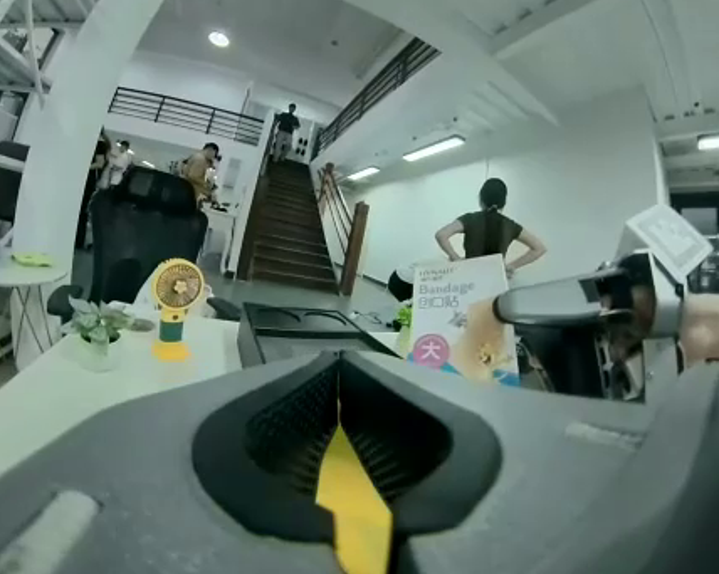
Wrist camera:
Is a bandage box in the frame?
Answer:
yes
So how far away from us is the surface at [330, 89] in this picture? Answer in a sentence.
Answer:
The estimated depth of the surface at [330, 89] from the camera is 5.69 m.
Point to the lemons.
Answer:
I don't see the lemons anywhere in the frame.
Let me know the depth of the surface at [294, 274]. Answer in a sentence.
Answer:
The photo places the surface at [294, 274] at a depth of 3.40 m.
